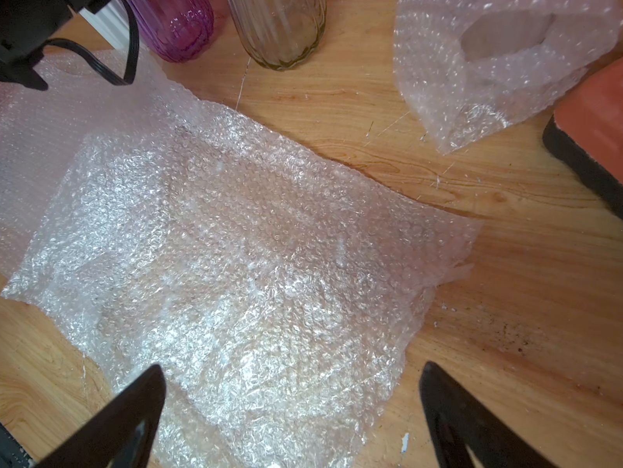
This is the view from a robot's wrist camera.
Please tell me the depth of pixel (558,343) as seen from the camera. Give it in centimetres. Round it. Number only.
19
Pixel (407,397) is less than 50 cm from camera, true? (Y/N)
Y
What depth would a depth sensor at the camera report for pixel (164,431) in centimetres? Round it. Number only.
24
hey which is further back, pixel (6,30) or pixel (310,185)
pixel (310,185)
Work out how far pixel (567,417) is from the camera's viewpoint. Give it in centimetres. Round it. Number only.
18
How far does pixel (502,357) lie from the point of view of this shot in centimetres? Round it. Number only.
20
